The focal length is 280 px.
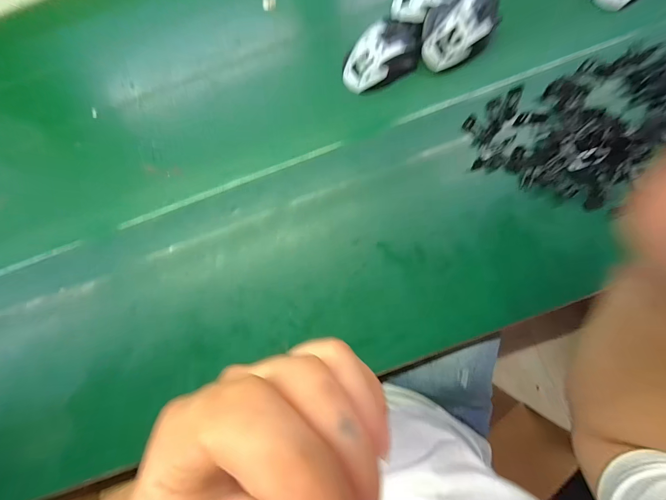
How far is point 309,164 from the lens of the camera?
0.394 meters

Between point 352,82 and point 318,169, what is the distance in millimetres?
130

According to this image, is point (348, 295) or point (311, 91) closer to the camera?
point (348, 295)

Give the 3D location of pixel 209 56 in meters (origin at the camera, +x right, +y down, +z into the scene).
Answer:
(-0.181, -0.283, 0.414)

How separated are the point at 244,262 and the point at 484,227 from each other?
32.2cm

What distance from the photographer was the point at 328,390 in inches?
3.61

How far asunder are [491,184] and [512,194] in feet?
0.098

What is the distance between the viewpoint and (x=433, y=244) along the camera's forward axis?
37.2 centimetres

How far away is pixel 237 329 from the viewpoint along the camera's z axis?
37.4 centimetres

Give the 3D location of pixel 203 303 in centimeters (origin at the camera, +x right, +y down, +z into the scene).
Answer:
(-17.5, 7.2, 38.2)

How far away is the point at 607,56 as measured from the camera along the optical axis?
35.6 centimetres

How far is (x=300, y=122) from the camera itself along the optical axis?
0.413m

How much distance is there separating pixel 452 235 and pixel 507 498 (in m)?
0.284

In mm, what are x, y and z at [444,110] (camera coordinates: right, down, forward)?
(154, -193, 392)

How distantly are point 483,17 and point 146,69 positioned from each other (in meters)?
0.464

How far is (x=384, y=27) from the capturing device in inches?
14.46

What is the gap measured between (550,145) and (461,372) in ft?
1.105

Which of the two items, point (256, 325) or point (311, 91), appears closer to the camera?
point (256, 325)

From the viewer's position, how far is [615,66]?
36.3 centimetres

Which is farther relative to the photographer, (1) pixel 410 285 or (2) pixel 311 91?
(2) pixel 311 91

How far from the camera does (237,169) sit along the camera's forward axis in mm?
403
